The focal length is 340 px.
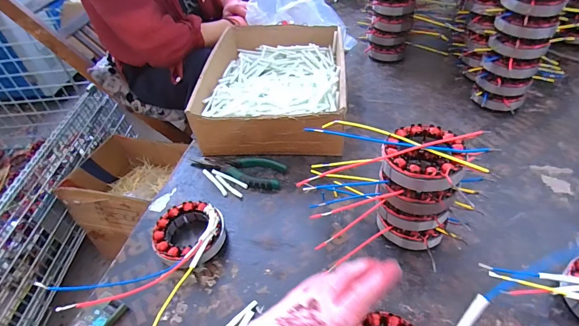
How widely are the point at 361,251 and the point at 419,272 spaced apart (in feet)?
0.24

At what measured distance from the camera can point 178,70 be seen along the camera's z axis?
30.87 inches

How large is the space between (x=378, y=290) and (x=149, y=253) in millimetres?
301

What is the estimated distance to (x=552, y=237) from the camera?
40.9 centimetres

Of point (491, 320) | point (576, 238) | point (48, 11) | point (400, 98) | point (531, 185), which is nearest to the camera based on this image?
point (491, 320)

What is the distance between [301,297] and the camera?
29.0 centimetres

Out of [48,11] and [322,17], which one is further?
[48,11]

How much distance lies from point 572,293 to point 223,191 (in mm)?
428

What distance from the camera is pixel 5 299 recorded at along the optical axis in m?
0.81

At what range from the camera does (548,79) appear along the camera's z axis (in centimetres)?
63.4

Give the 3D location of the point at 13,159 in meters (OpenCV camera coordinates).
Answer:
(-0.981, -0.010, 1.279)

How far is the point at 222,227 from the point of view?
1.428ft

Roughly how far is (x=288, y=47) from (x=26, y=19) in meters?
0.70

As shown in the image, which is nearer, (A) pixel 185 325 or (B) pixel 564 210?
(A) pixel 185 325

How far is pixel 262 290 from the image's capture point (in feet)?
1.30

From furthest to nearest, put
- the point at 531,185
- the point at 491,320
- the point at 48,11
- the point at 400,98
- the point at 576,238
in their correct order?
the point at 48,11 → the point at 400,98 → the point at 531,185 → the point at 576,238 → the point at 491,320

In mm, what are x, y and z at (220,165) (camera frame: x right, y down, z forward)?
(-105, 4, 532)

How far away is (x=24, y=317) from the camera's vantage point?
0.83m

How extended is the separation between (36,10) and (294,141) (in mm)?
860

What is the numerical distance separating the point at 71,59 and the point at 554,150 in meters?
1.15

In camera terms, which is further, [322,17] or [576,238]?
[322,17]

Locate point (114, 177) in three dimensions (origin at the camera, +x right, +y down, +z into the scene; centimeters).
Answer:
(-54.2, 4.6, 109.6)

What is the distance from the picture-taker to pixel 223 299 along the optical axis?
1.294 feet
